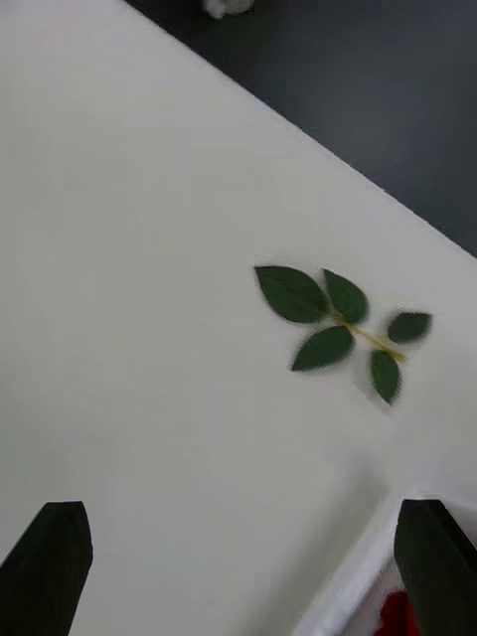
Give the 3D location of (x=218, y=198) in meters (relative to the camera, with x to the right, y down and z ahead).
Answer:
(-0.015, -0.117, 0.378)

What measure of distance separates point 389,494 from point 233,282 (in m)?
0.217

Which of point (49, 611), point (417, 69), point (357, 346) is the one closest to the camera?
point (49, 611)

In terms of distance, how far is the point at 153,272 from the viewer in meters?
0.361

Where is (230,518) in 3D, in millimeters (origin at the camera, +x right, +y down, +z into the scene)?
(-3, 156, 305)

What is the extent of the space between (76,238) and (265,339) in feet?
0.671

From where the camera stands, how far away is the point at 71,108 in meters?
0.412

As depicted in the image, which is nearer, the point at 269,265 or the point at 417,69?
the point at 269,265

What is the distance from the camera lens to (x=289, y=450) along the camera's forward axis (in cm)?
31.7

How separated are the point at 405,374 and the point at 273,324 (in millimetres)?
119

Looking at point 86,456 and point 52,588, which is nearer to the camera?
point 52,588

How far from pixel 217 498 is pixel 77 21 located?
52.9 cm

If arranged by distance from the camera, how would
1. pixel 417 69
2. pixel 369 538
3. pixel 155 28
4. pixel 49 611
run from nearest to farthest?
1. pixel 49 611
2. pixel 369 538
3. pixel 155 28
4. pixel 417 69

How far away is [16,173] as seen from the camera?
393mm

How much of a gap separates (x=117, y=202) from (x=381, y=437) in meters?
0.321

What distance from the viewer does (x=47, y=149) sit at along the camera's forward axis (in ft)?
1.311

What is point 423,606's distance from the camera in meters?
0.090

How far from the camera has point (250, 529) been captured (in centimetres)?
30.3

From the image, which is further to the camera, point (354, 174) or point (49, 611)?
point (354, 174)

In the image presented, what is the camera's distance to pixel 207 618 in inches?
11.35

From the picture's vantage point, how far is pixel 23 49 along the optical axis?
43.5 centimetres

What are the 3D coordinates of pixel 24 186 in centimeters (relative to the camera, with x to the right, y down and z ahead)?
(-21.0, -13.4, 38.9)

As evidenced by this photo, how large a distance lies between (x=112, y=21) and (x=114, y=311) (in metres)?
0.347
